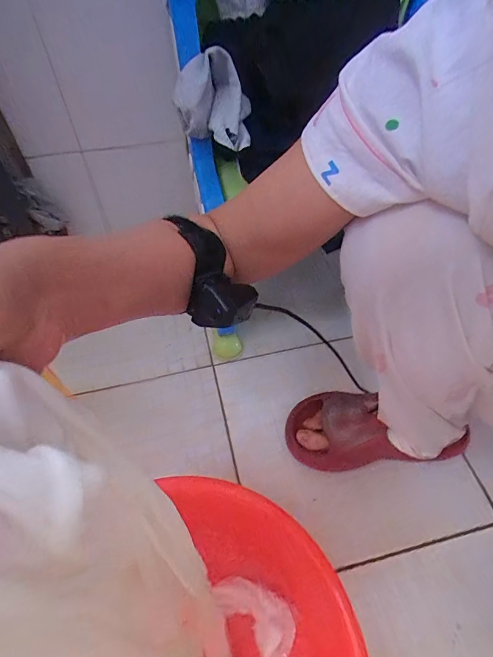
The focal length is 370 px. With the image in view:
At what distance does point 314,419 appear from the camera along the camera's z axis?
0.54 m

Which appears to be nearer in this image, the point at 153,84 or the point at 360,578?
the point at 360,578

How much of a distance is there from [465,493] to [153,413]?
45.8 centimetres

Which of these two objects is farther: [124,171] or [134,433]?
[124,171]

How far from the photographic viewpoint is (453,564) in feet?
1.51

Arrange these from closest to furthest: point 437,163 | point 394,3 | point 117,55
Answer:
1. point 437,163
2. point 117,55
3. point 394,3

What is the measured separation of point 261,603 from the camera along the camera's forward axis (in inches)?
16.13

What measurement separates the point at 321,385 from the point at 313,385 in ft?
0.04

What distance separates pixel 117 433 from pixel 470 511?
0.50 meters

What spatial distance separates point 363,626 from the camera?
1.416 feet

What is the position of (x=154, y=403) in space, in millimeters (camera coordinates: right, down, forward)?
(-147, 120, 595)

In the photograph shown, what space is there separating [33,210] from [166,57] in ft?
1.07

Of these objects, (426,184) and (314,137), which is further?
(314,137)

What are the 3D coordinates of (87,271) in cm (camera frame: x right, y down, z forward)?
(-9.0, -3.2, 21.1)

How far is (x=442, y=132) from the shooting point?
0.587 ft

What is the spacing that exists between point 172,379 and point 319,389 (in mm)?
242

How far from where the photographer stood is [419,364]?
275 millimetres

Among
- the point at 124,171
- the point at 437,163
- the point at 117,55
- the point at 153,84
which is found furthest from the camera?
the point at 124,171

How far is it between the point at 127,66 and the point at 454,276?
0.48 m

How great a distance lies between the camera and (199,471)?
1.774 ft

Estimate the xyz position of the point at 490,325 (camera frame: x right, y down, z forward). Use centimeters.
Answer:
(14.8, -0.2, 22.6)

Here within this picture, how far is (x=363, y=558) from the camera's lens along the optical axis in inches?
18.39

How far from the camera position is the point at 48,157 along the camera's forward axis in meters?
0.61
